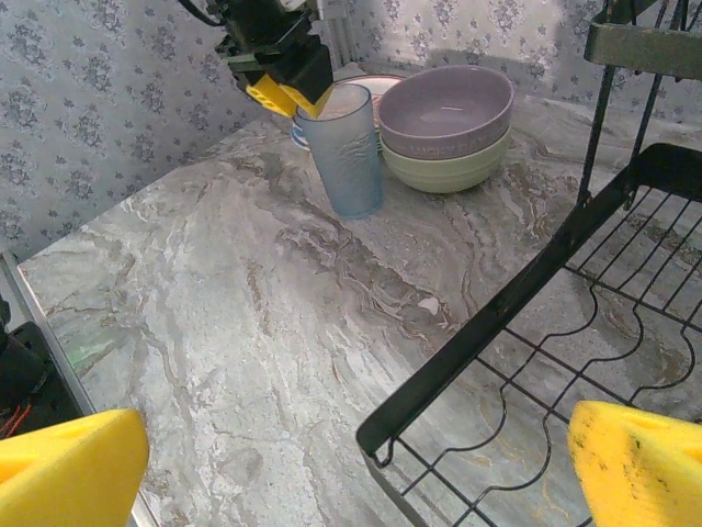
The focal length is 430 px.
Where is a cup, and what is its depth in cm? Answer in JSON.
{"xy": [342, 139], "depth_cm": 44.9}
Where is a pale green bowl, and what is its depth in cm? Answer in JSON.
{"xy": [442, 176], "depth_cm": 47.6}
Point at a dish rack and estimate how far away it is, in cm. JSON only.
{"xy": [598, 321], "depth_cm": 37.2}
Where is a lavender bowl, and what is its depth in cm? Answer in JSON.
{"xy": [446, 112], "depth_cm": 54.5}
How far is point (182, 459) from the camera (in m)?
0.363
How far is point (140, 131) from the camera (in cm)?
71.8
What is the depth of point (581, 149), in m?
0.538
